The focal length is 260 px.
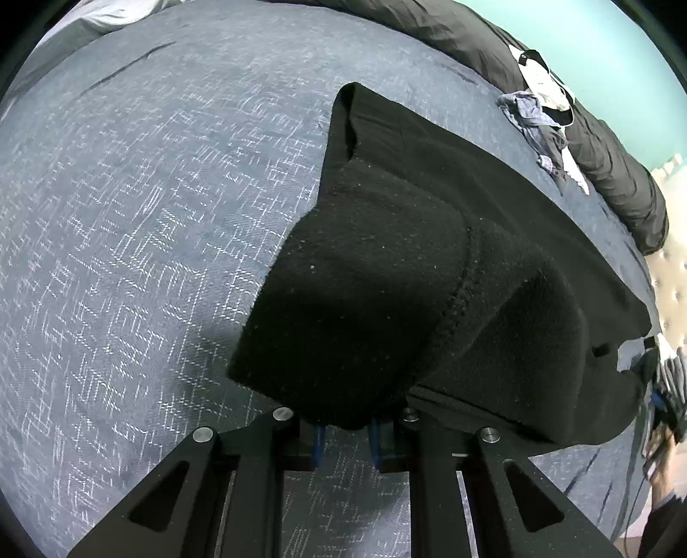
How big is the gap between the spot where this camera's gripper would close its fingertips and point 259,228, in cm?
8.1

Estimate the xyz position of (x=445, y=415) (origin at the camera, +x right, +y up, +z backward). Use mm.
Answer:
(51, -63, -116)

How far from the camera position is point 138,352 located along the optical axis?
0.091 metres

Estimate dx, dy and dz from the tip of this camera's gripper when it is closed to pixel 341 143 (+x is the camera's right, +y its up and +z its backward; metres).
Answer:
(-0.002, 0.141, -0.037)

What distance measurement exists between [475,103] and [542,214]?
262 millimetres

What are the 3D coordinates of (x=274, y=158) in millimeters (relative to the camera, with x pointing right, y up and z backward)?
(-46, 87, -152)

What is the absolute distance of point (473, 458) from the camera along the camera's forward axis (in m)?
0.061

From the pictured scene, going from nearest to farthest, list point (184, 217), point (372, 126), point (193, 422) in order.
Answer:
point (193, 422) → point (184, 217) → point (372, 126)

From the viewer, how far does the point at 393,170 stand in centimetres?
15.6

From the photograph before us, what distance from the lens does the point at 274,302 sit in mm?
61

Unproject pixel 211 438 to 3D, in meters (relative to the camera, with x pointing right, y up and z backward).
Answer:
(-0.041, -0.045, -0.064)

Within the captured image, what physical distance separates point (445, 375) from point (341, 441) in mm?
61

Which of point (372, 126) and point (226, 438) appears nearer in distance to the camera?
point (226, 438)

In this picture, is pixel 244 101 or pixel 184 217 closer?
pixel 184 217

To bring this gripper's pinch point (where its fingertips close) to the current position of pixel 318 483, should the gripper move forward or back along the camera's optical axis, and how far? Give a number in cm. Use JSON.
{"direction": "back", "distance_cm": 3.1}

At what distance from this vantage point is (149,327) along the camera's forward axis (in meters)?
0.097

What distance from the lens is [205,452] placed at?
57mm

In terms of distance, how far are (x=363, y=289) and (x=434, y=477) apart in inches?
2.01

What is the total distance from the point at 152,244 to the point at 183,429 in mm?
91

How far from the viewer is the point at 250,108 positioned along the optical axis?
0.165 meters

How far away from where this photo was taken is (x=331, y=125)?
177 mm

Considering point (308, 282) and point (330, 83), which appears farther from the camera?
point (330, 83)

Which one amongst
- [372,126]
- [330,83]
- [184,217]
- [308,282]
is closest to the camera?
[308,282]

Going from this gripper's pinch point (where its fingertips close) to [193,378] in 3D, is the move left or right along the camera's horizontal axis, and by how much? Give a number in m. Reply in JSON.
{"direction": "left", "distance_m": 0.066}

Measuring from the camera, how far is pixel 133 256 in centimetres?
10.2

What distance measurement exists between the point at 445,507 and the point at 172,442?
11.0 cm

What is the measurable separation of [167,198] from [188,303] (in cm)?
6.6
